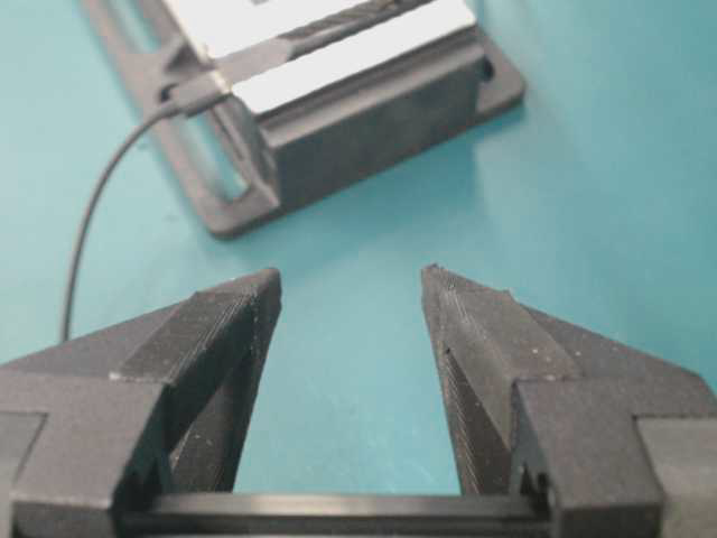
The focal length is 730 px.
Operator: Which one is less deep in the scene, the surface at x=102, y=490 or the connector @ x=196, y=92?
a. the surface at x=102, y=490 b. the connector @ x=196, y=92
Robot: a. the surface at x=102, y=490
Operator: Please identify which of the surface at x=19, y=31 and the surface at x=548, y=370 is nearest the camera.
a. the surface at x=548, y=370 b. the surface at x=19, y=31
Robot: a. the surface at x=548, y=370
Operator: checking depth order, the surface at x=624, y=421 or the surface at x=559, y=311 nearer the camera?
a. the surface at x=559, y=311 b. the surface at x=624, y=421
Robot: b. the surface at x=624, y=421
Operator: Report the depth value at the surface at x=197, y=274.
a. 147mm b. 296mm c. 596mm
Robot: b. 296mm
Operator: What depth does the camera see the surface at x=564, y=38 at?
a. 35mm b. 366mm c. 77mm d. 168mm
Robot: b. 366mm
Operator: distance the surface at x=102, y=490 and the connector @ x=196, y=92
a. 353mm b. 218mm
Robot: b. 218mm
